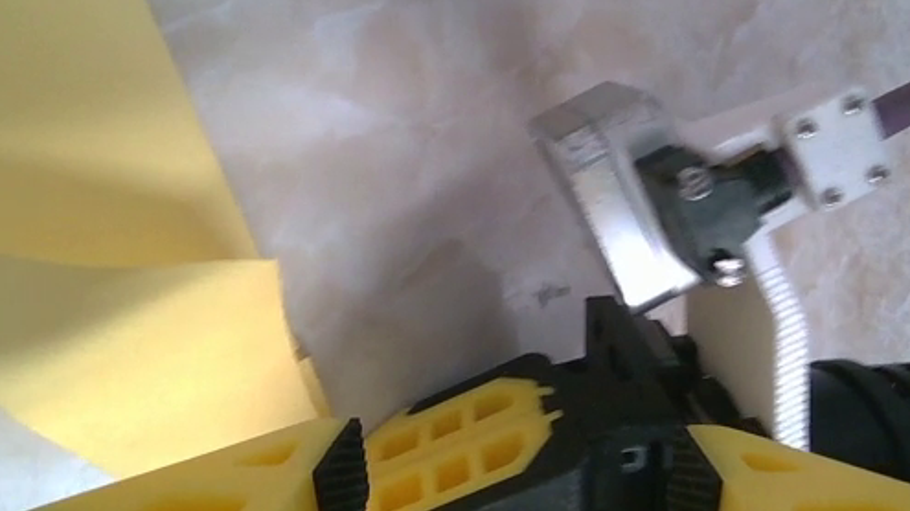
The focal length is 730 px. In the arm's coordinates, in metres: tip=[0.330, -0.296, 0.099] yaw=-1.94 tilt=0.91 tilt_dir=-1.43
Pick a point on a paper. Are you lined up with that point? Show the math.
Paper: at (111, 298)
Spot straight below the gripper: (218, 341)
Error right in the picture ≈ -0.021 m
Error up in the picture ≈ 0.012 m
Picture right, in the arm's axes = (cos(yaw), sin(yaw)) = (cos(-1.94), sin(-1.94)) = (-0.361, -0.933)
Picture up, in the arm's axes = (-sin(yaw), cos(yaw)) = (0.933, -0.361)
Move = error right × picture right + error up × picture up = -0.021 × (-0.361, -0.933) + 0.012 × (0.933, -0.361) = (0.019, 0.015) m
Goal = tip + move = (0.330, -0.296) + (0.019, 0.015) = (0.349, -0.281) m
Length of the move = √(0.019² + 0.015²) = 0.024 m
Lined up (within 0.02 m)? 0.024 ≥ 0.02, so no
